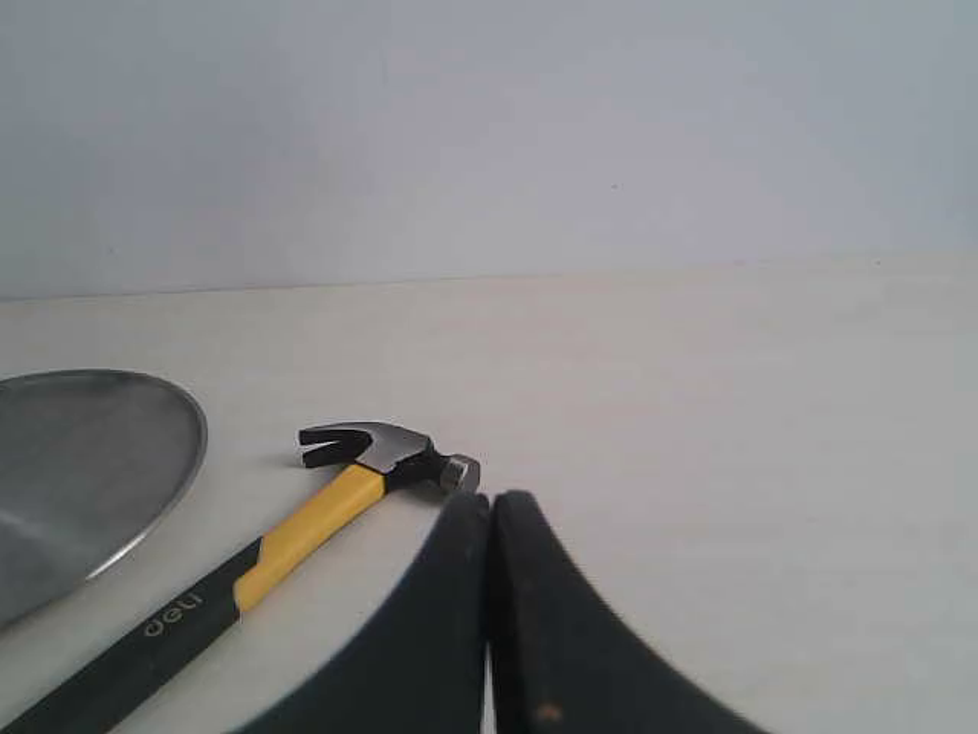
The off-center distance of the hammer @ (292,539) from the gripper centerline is 96 mm left.
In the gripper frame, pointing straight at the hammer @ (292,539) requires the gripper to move down.
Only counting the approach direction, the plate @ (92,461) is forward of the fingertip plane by 313 mm.
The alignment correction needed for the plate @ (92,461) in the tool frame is 240 mm left and 161 mm down.
